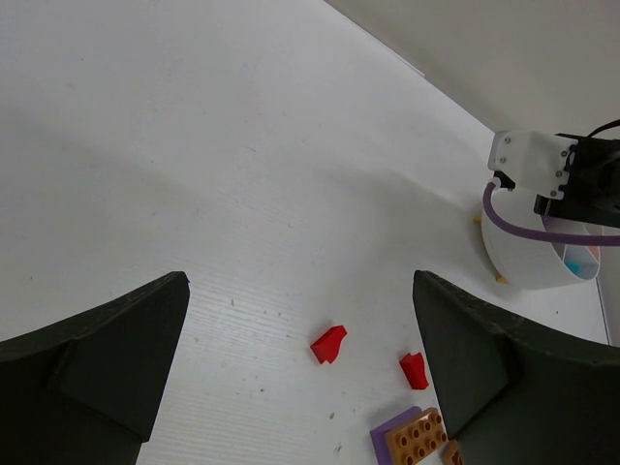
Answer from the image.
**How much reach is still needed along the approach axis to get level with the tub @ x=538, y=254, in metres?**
Something like 0.187 metres.

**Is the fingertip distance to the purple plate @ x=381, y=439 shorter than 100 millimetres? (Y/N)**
N

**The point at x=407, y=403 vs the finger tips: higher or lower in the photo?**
In the photo, the point at x=407, y=403 appears lower than the finger tips.

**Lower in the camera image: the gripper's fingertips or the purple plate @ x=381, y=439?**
The purple plate @ x=381, y=439 is lower in the camera image.

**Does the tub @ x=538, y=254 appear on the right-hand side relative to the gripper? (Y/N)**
Y

